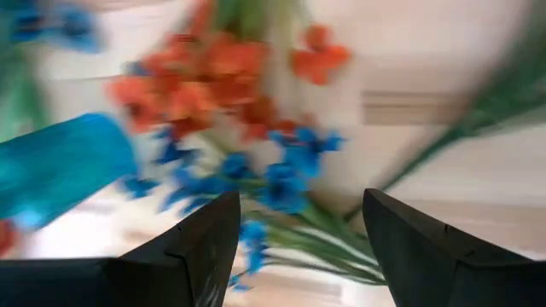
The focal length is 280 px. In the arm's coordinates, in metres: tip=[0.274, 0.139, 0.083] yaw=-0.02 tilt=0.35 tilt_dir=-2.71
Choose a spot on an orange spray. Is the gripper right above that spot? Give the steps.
Orange spray: pixel (206, 78)
Spot straight below the gripper: (337, 117)
Error right in the image: about -0.091 m
Error up in the image: about 0.022 m
Image right, in the arm's axes = (cos(yaw), sin(yaw)) = (cos(-0.02), sin(-0.02)) = (1.000, -0.020)
Image up, in the arm's axes = (-sin(yaw), cos(yaw)) = (0.020, 1.000)
Move = error right * image right + error up * image up = -0.091 * (1.000, -0.020) + 0.022 * (0.020, 1.000) = (-0.091, 0.024) m
Goal = tip + move = (0.274, 0.139) + (-0.091, 0.024) = (0.183, 0.163) m
Length of the move = sqrt((-0.091)^2 + 0.024^2) = 0.094 m
Lined up (within 0.02 m)? 0.094 >= 0.02, so no
